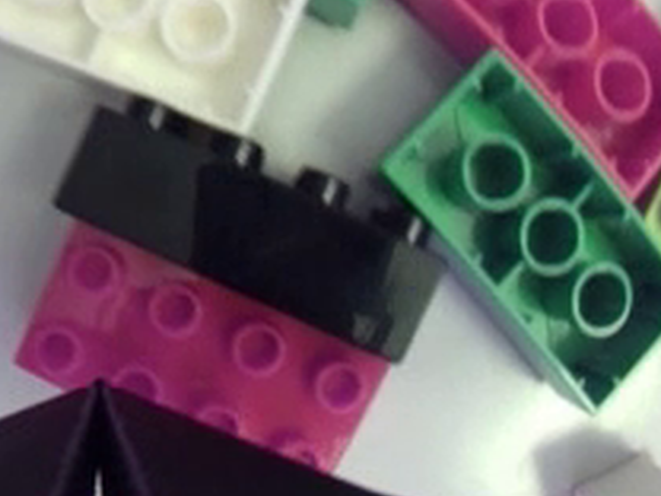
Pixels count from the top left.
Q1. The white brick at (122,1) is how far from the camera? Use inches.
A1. 4.8

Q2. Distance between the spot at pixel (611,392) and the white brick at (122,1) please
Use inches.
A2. 4.6

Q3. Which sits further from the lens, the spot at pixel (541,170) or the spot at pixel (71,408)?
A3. spot at pixel (541,170)

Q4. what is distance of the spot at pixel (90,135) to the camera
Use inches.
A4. 4.5

